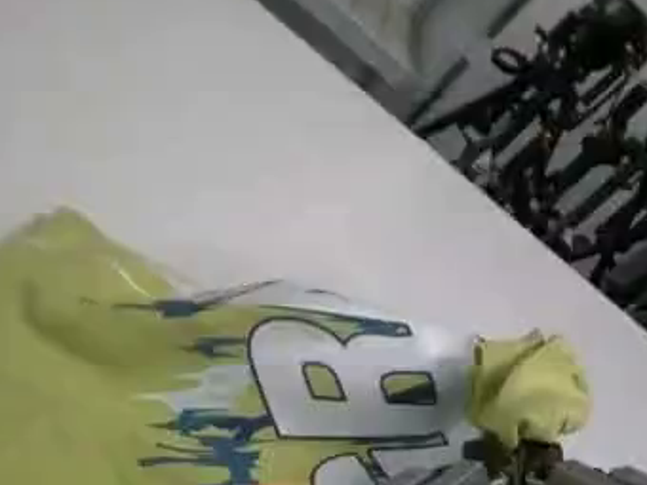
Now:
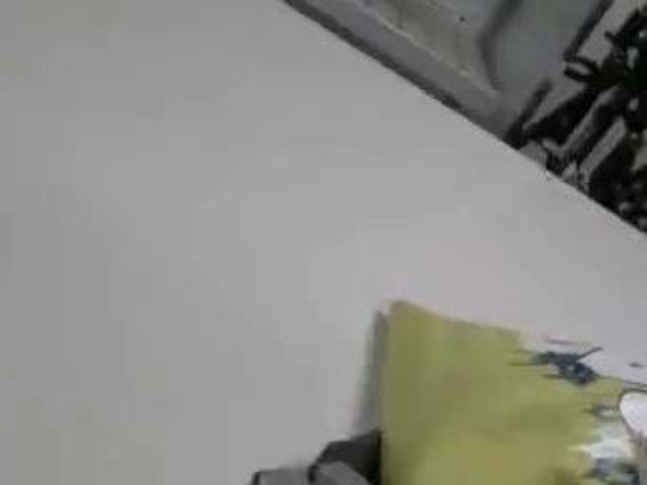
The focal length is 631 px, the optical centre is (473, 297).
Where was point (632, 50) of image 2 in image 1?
[561, 51]
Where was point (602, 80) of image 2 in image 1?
[528, 75]
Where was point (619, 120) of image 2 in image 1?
[536, 118]
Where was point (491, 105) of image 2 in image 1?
[405, 78]
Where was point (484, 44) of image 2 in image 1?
[416, 18]
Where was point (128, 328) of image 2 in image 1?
out of view
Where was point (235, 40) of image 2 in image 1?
out of view
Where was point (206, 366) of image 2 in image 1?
out of view
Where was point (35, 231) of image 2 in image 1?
out of view
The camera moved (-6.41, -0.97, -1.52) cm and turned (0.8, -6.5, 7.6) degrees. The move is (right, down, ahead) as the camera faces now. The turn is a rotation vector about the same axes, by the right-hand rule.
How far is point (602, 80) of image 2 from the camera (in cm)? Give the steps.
Same point in image 1: (528, 75)
Lens distortion: small
Without the rotation = (528, 75) rotated by (-0.8, 6.5, -7.6) degrees = (571, 72)
Shift in x = 571 - 602 = -31 px
Pixels from centre = 571 - 473 = 98 px
Depth = (focal length * move right - pixels from centre * move ahead) / shift = (631 * (-6.41) - 98 * (-1.52)) / (-31) = (-4044.71 - (-148.96)) / (-31) = -3895.75 / (-31) = 125.7 cm
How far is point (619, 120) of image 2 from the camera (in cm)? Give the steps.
Same point in image 1: (536, 118)
Lens distortion: small
Without the rotation = (536, 118) rotated by (-0.8, 6.5, -7.6) degrees = (585, 113)
Shift in x = 585 - 619 = -34 px
Pixels from centre = 585 - 473 = 112 px
Depth = (focal length * move right - pixels from centre * move ahead) / shift = (631 * (-6.41) - 112 * (-1.52)) / (-34) = (-4044.71 - (-170.24)) / (-34) = -3874.47 / (-34) = 114.0 cm
